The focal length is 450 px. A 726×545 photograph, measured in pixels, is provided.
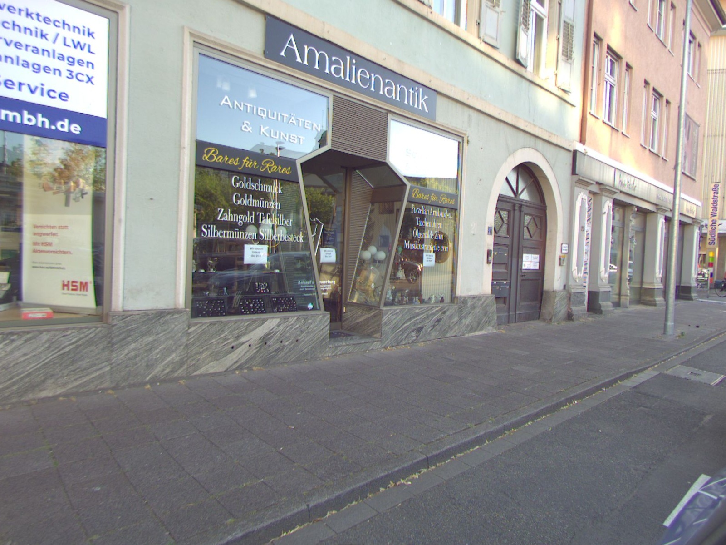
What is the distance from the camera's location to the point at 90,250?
413cm

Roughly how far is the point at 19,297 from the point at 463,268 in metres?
6.17

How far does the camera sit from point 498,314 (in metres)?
9.09

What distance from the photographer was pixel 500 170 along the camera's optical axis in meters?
8.45

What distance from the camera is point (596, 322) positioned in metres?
10.1

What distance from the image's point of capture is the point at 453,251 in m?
7.75

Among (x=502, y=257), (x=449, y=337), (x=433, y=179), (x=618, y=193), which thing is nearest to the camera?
(x=449, y=337)

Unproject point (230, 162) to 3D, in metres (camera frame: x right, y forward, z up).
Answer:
(-1.41, 4.76, 1.13)

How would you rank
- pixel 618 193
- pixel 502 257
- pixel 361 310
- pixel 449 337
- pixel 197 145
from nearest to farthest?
pixel 197 145, pixel 361 310, pixel 449 337, pixel 502 257, pixel 618 193

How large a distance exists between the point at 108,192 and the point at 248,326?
1.88 metres

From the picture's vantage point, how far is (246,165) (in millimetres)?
4916

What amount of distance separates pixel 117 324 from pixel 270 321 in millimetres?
1622

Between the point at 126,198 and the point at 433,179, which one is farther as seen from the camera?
the point at 433,179

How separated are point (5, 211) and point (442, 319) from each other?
5.75 meters

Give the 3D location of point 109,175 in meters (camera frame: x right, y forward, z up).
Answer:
(-2.25, 3.92, 0.82)

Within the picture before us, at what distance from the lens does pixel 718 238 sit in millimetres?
32742

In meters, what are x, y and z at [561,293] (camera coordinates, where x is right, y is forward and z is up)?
(4.40, 10.15, -0.44)

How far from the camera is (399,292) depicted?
8498mm

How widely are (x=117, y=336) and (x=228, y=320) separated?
3.64 ft

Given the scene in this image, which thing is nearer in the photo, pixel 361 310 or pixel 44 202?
pixel 44 202

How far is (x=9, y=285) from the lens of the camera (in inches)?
170

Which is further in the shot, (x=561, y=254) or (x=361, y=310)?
(x=561, y=254)

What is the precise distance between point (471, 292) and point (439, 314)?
998 millimetres
